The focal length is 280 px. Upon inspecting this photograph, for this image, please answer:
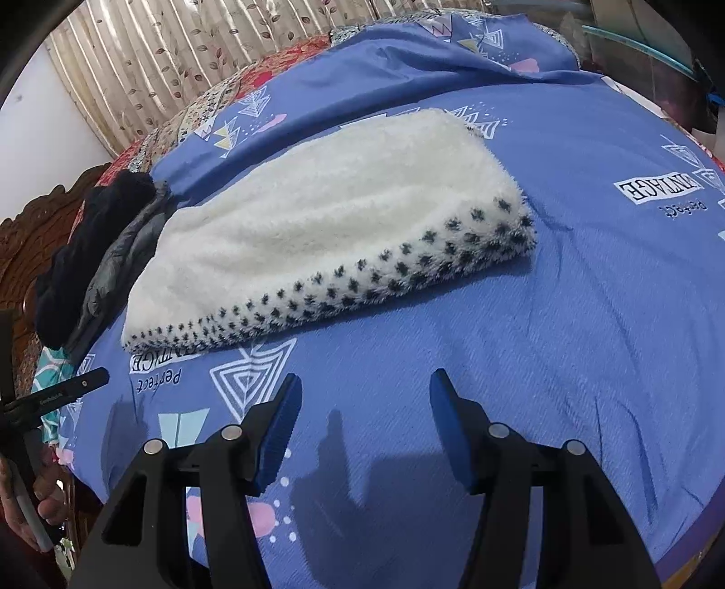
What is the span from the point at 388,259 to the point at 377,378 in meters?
0.074

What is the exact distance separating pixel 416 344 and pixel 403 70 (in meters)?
0.512

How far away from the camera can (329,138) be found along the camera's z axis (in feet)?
0.901

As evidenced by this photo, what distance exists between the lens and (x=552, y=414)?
11.4cm

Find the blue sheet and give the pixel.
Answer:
(567, 281)

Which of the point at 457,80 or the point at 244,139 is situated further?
the point at 244,139

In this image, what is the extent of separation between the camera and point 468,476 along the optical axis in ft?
0.210

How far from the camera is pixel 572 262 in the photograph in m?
0.153

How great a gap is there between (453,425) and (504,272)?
0.413 ft

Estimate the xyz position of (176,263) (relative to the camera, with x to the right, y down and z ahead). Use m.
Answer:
(-0.211, -0.049, 0.262)

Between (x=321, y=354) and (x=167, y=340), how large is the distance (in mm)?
183

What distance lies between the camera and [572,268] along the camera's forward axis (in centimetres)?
15.1

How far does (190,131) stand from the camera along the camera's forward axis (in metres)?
0.505

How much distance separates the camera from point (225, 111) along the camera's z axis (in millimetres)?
479

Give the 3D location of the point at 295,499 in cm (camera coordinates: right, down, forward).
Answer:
(-4.2, 11.9, 13.8)

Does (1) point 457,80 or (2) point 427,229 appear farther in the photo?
(1) point 457,80

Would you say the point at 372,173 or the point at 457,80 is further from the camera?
the point at 457,80

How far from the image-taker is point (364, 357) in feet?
0.580
